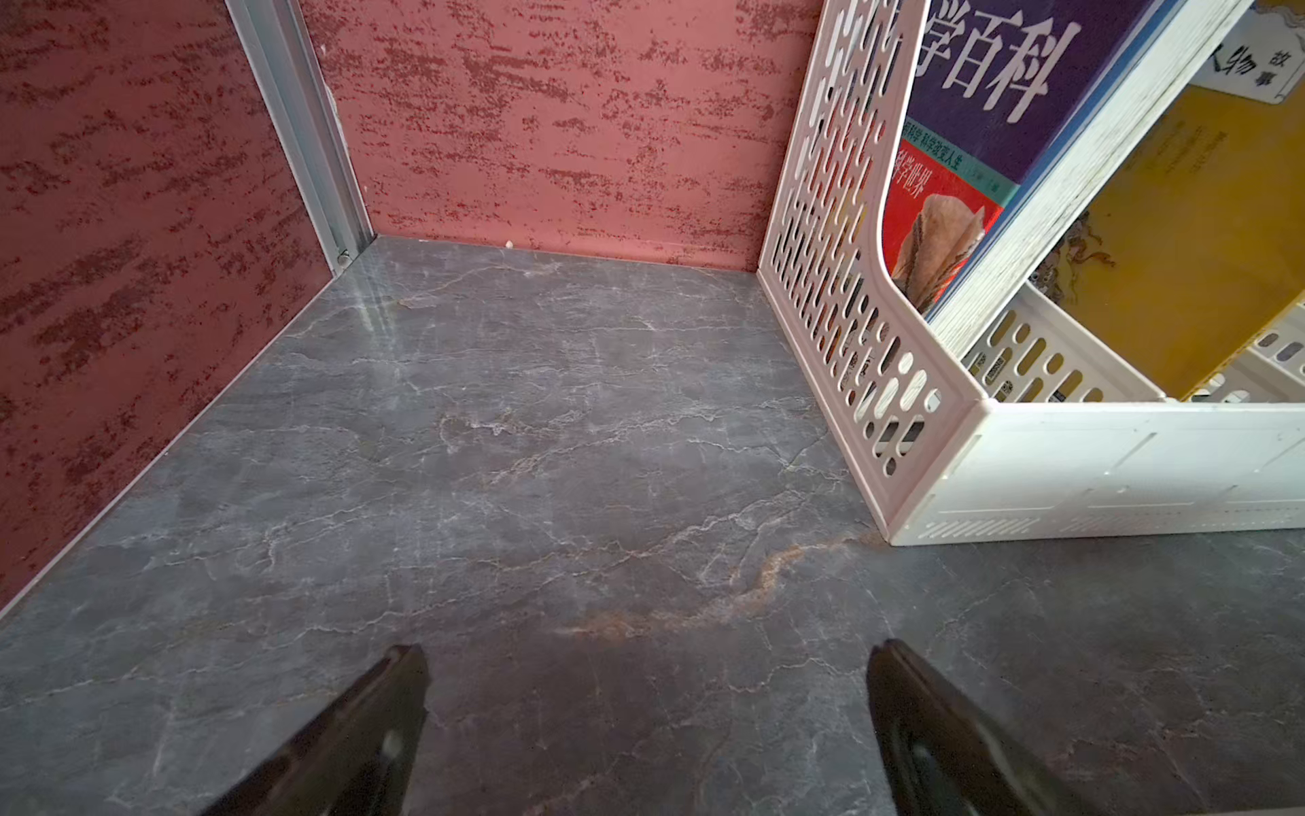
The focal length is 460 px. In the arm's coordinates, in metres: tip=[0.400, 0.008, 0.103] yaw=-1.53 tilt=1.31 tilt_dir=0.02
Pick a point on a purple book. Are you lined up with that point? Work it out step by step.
Purple book: at (989, 92)
Spot straight below the gripper: (623, 776)
Error right in the picture ≈ 0.146 m
Error up in the picture ≈ 0.203 m
Picture right, in the arm's axes = (cos(yaw), sin(yaw)) = (cos(-1.53), sin(-1.53)) = (0.041, -0.999)
Picture up, in the arm's axes = (-sin(yaw), cos(yaw)) = (0.999, 0.041)
Move = error right * picture right + error up * picture up = 0.146 * (0.041, -0.999) + 0.203 * (0.999, 0.041) = (0.209, -0.138) m
Target = tip + move = (0.400, 0.008) + (0.209, -0.138) = (0.609, -0.130) m
Distance to move = sqrt(0.209^2 + (-0.138)^2) = 0.250 m
Lined up (within 0.02 m)? 0.250 >= 0.02, so no
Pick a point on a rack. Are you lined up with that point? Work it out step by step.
Rack: at (847, 338)
Spot straight below the gripper: (623, 776)
Error right in the picture ≈ 0.121 m
Error up in the picture ≈ 0.187 m
Picture right, in the arm's axes = (cos(yaw), sin(yaw)) = (cos(-1.53), sin(-1.53)) = (0.041, -0.999)
Picture up, in the arm's axes = (-sin(yaw), cos(yaw)) = (0.999, 0.041)
Move = error right * picture right + error up * picture up = 0.121 * (0.041, -0.999) + 0.187 * (0.999, 0.041) = (0.192, -0.113) m
Target = tip + move = (0.400, 0.008) + (0.192, -0.113) = (0.592, -0.105) m
Distance to move = sqrt(0.192^2 + (-0.113)^2) = 0.223 m
Lined up (within 0.02 m)? 0.223 >= 0.02, so no
